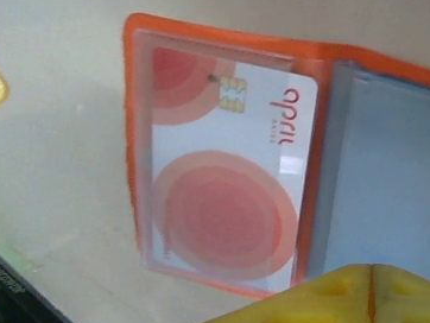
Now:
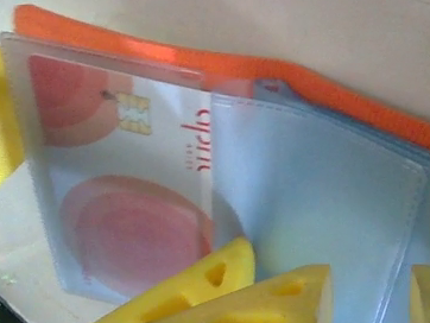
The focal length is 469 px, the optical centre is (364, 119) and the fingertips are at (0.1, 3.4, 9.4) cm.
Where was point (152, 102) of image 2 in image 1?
[249, 83]
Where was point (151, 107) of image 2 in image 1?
[247, 88]
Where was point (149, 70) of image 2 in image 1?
[249, 56]
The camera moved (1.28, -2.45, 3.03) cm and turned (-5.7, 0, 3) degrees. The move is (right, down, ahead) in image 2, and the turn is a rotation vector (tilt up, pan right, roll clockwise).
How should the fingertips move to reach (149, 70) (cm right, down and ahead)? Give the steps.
In image 1: (249, 56)
Lens distortion: small
Corrected for the turn = (249, 56) rotated by (5.7, 0, -3) degrees = (243, 14)
Shift in x = 243 − 149 = 94 px
Pixels from centre = 243 − 364 = -121 px
Depth = (focal length × move right − pixels from centre × move ahead) / shift = (469 × 1.28 − (-121) × 3.03) / 94 = (600.32 − (-366.63)) / 94 = 966.95 / 94 = 10.3 cm
Right of the camera = (x − centre x) × depth / focal length = (149 − 364) × 10.3 / 469 = -4.7 cm
Down from the camera = (y − centre y) × depth / focal length = (70 − 119) × 10.3 / 469 = -1.1 cm
From the fingertips = (right, down, depth) − fingertips = (-4.7, -1.1, 10.3) − (0.1, 3.4, 9.4) = (-4.8, -4.5, 0.9) cm
Between the fingers? no
